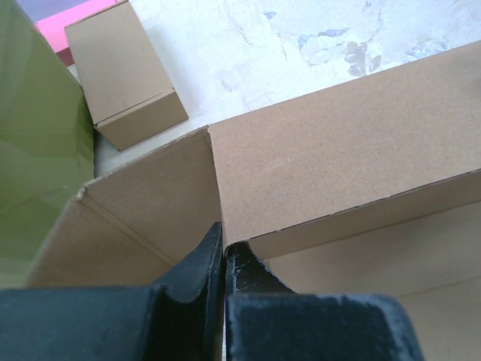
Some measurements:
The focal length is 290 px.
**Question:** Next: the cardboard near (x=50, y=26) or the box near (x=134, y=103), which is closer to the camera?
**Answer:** The box is closest.

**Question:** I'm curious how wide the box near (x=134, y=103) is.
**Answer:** 3.5 in

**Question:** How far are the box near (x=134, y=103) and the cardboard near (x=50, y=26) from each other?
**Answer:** Best guess: 9.7 in.

